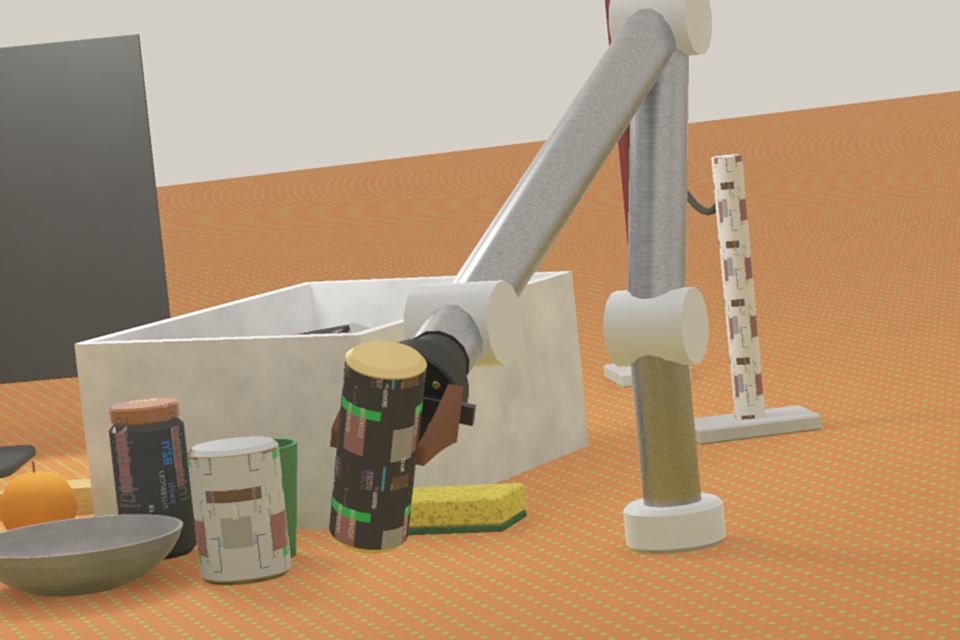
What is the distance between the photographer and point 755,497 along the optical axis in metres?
2.871

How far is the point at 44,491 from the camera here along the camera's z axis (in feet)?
9.750

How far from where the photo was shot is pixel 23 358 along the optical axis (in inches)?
136.54

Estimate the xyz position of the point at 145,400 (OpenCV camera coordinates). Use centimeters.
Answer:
(-28.7, 6.9, 288.3)

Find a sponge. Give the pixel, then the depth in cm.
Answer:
(466, 508), 283.3 cm

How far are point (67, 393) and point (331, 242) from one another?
67.63 inches

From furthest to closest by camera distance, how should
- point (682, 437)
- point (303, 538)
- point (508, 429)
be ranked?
point (508, 429) → point (303, 538) → point (682, 437)

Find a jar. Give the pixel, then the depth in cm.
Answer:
(153,464), 283.9 cm

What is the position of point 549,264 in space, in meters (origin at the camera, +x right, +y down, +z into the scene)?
(0.103, -0.083, 4.996)

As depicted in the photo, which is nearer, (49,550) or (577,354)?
(49,550)

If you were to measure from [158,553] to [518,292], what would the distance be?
0.459m

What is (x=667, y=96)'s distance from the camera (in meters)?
2.678

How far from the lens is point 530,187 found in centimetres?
249.9

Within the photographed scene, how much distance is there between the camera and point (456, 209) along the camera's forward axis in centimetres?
615.0

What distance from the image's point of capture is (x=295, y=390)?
2917mm

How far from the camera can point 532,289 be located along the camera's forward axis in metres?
3.153

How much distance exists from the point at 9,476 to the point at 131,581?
0.702 metres

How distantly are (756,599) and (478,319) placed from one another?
0.298 meters

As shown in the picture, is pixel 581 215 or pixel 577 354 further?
pixel 581 215
